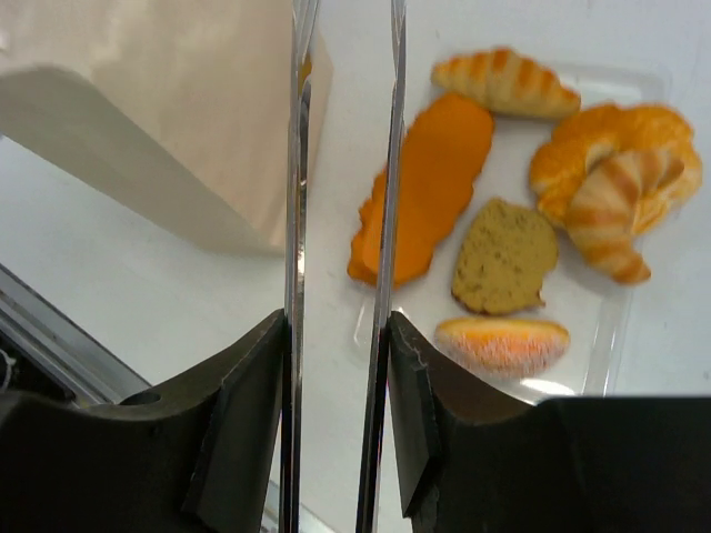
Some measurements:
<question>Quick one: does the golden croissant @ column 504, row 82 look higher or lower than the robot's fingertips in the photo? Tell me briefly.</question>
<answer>The golden croissant @ column 504, row 82 is higher in the photo.</answer>
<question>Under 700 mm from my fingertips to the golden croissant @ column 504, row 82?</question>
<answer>Yes</answer>
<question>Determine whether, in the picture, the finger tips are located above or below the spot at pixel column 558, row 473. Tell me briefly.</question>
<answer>In the picture, the finger tips are above the spot at pixel column 558, row 473.</answer>
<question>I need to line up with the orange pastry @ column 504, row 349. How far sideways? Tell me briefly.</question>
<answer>Something like 130 mm right.</answer>
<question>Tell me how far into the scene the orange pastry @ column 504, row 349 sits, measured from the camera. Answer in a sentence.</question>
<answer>That's 362 mm.</answer>
